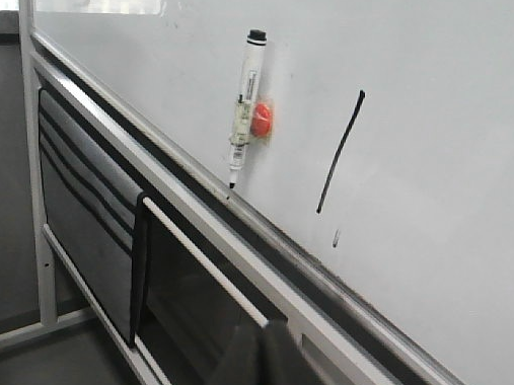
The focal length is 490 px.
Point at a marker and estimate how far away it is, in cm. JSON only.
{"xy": [250, 75], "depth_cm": 39.1}
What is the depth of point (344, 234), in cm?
37.7
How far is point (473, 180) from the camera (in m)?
0.287
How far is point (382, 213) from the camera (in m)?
0.343
